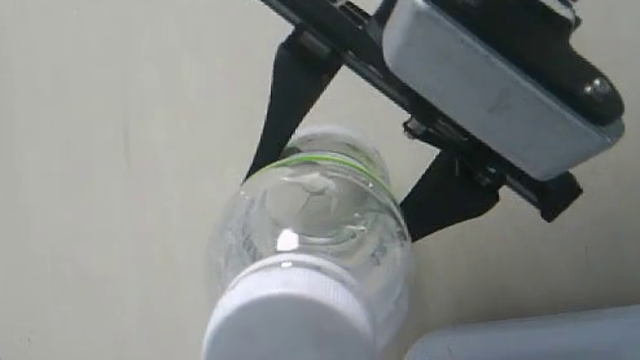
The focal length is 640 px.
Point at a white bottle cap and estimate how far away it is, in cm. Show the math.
Location: (289, 355)
Edges: (204, 350), (375, 350)
Span in the image = 375 - 204 = 171 px
Actual span ≈ 3.8 cm
Distance from the camera = focal length * actual span / span in the image = 640 * 3.8 / 171 = 14.2 cm
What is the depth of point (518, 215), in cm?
33.4
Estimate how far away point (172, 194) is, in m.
0.420
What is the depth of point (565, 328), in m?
0.318
